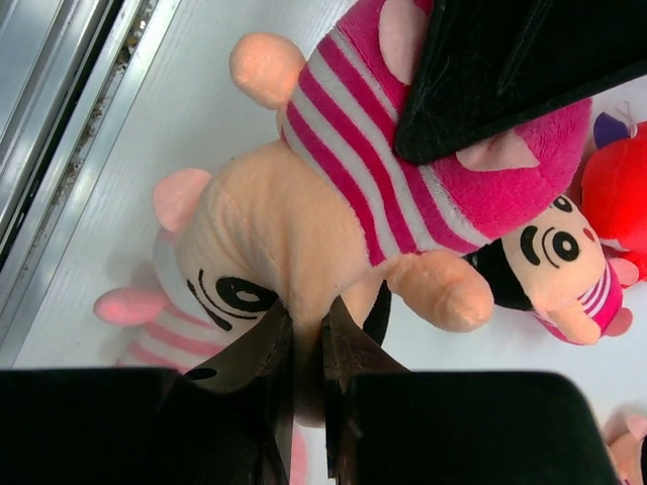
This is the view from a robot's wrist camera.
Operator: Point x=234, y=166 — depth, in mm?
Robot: roughly 137 mm
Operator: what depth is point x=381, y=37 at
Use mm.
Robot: roughly 107 mm
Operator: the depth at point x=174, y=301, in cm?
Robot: roughly 25.7 cm
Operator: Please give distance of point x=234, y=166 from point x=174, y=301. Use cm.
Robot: roughly 15.1 cm
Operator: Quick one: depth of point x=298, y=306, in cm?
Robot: roughly 11.9 cm
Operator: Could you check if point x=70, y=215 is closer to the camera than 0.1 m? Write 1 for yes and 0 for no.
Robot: 0
